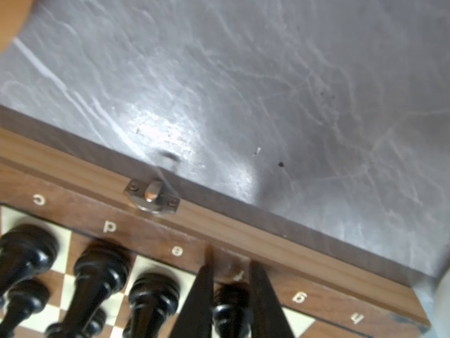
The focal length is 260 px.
**left or right of the jaws: the board at (350, 329)
A) right B) left**
A) right

**distance camera the board at (350, 329)
A) 107 millimeters B) 212 millimeters C) 420 millimeters D) 831 millimeters**
A) 107 millimeters

